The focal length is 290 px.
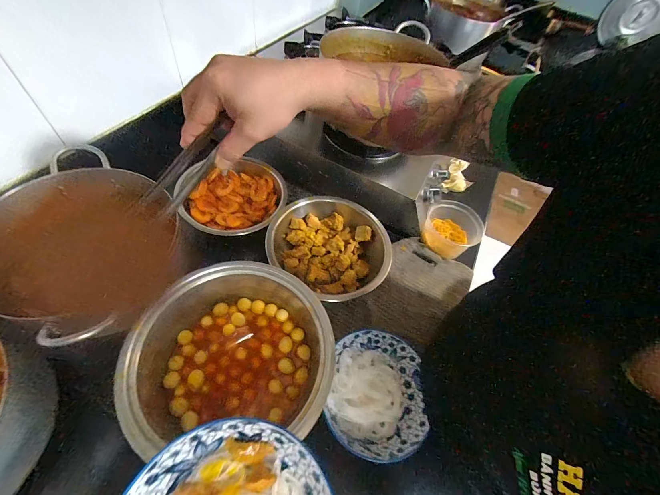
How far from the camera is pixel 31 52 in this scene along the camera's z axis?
2.111ft

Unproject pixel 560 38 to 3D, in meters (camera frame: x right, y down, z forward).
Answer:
(1.286, -1.167, 1.607)

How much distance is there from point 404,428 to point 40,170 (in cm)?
75.3

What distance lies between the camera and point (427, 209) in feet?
2.149

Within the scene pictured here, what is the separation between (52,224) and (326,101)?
542 millimetres

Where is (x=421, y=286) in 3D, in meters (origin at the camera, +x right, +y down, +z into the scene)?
(0.200, 0.085, 0.633)

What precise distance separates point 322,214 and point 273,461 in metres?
0.462

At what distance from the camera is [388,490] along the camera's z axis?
439 millimetres

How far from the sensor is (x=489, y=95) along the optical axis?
29.3cm

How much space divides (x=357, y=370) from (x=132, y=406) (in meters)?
0.307

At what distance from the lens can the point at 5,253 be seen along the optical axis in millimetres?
461

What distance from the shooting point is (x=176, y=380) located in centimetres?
44.0

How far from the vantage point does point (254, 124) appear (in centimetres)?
27.0

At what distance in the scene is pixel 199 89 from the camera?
10.16 inches

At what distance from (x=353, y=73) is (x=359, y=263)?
38.5cm

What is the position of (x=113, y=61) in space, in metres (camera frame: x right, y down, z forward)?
(-0.518, -0.446, 0.688)

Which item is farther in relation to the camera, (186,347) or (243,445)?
(186,347)

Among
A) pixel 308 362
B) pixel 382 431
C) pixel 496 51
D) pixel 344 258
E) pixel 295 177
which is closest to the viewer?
pixel 382 431

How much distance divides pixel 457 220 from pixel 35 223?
0.839m

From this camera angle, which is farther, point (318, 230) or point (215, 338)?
point (318, 230)

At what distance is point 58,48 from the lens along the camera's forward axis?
653mm

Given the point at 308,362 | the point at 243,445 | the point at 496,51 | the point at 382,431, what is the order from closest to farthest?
the point at 243,445, the point at 382,431, the point at 308,362, the point at 496,51

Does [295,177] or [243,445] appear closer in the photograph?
[243,445]
